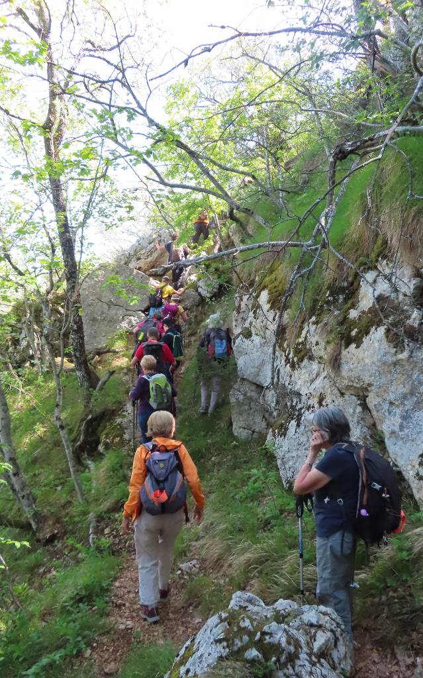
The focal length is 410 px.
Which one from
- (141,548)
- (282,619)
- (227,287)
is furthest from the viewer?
(227,287)

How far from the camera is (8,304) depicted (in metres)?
11.5

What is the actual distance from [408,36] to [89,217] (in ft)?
18.9

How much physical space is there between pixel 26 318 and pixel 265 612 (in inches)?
554

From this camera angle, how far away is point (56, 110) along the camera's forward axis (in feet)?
32.6

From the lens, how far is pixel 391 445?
160 inches

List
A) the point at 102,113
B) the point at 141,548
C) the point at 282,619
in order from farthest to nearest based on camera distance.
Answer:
the point at 102,113 > the point at 141,548 > the point at 282,619

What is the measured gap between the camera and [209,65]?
27.2 ft

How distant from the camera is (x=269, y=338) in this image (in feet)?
23.5

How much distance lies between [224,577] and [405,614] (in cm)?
217

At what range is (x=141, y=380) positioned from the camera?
665 centimetres

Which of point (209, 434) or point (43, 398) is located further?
point (43, 398)

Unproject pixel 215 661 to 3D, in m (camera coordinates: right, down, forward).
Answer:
(0.02, 2.02, 2.54)

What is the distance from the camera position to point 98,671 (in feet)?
13.2

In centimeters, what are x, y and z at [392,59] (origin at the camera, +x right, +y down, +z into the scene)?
(275, -425, 616)

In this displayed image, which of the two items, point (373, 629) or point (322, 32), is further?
point (322, 32)

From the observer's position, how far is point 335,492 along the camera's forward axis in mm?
3123

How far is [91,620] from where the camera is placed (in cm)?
464

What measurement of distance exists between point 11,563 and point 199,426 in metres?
4.37

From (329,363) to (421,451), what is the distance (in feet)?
5.17

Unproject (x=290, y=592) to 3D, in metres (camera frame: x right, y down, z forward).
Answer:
(0.77, 2.46, 3.94)

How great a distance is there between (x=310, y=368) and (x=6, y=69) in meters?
8.24

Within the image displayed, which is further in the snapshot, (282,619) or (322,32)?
(322,32)
